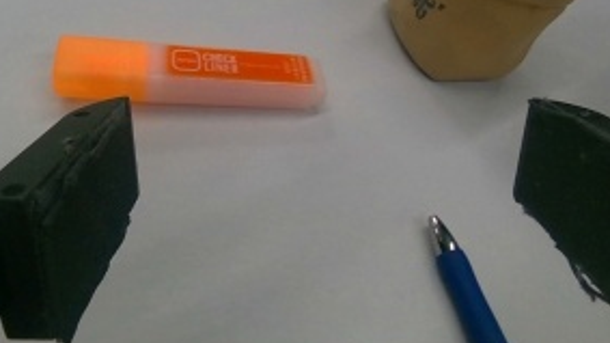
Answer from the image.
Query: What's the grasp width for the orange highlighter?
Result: 2.6 centimetres
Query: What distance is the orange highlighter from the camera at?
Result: 19.1 centimetres
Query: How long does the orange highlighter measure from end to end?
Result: 11.2 centimetres
